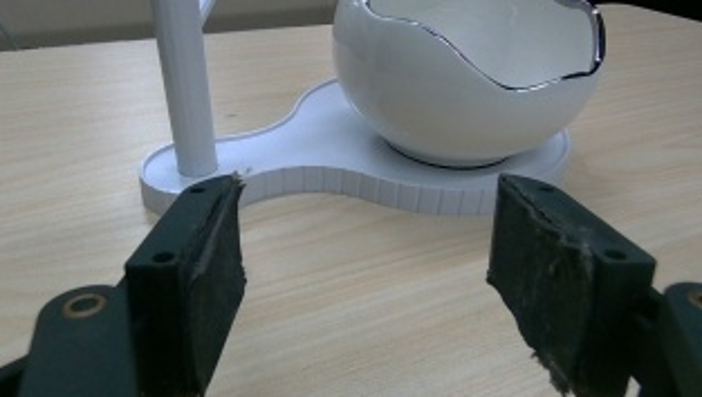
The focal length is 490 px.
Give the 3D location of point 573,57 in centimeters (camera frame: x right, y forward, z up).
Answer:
(11.6, 25.7, 7.4)

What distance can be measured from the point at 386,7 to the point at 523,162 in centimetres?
11.4

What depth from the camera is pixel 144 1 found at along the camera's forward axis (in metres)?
1.41

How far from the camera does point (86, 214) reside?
0.748 ft

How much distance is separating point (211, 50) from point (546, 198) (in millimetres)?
411

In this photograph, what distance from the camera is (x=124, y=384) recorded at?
52 mm

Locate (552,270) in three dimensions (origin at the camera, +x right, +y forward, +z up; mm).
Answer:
(33, 83, -12)

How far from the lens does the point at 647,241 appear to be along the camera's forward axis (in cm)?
23.7

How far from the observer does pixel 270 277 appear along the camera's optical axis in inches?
7.93

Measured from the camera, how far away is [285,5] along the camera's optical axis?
5.242ft

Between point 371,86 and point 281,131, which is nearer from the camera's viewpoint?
point 371,86

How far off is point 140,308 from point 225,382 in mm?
100

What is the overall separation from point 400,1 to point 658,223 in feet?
0.58

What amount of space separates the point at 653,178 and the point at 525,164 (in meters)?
0.09

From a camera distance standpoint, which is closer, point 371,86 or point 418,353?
point 418,353

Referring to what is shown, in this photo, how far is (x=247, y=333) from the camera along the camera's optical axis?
17.7 cm

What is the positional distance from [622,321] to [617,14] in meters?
0.70

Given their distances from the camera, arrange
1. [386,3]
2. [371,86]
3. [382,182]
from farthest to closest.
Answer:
1. [386,3]
2. [382,182]
3. [371,86]

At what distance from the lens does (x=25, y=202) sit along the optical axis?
231mm

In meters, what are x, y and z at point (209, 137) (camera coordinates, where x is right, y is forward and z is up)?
(-0.069, 0.233, 0.030)

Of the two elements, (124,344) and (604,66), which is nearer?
(124,344)

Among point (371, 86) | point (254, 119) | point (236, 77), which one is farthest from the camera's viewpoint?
point (236, 77)

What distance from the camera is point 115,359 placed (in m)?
0.06
